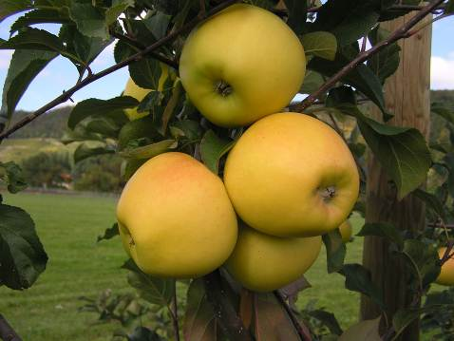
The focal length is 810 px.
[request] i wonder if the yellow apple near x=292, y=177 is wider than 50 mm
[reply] yes
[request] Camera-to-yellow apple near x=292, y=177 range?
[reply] 465 mm
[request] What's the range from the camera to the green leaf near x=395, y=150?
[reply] 524 mm
